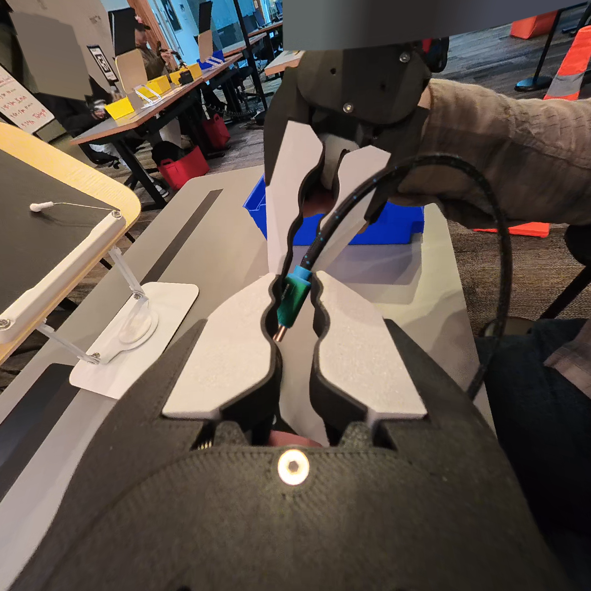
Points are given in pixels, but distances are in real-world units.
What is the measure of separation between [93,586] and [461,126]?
290 millimetres

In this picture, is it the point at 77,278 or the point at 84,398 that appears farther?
the point at 84,398

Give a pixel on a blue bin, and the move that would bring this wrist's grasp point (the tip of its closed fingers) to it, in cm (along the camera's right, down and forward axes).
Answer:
(393, 223), offset (15.4, -10.2, 24.8)

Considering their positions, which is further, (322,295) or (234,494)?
(322,295)

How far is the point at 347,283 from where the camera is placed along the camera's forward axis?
40.1cm

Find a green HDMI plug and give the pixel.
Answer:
[294,300]

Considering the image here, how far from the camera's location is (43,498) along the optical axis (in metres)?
0.313

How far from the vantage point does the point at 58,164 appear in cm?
37.4

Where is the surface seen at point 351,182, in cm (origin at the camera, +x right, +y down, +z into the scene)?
(3.3, -6.6, 14.6)

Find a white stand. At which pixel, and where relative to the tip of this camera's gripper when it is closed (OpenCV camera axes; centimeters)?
(134, 323), offset (-29.9, 6.1, 31.7)

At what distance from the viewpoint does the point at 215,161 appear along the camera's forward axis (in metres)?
2.993

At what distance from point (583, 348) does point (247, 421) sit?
0.393 m

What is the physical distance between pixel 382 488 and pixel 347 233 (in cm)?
12.4

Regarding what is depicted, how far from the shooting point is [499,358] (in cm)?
32.0

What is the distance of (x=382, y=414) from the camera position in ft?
0.204

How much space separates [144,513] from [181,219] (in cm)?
76.9

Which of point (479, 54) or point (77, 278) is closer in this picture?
point (77, 278)

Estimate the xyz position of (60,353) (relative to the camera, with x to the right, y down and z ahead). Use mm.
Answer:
(-453, 111, 479)

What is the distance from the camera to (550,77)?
6.828 ft

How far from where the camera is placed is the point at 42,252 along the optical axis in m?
0.311
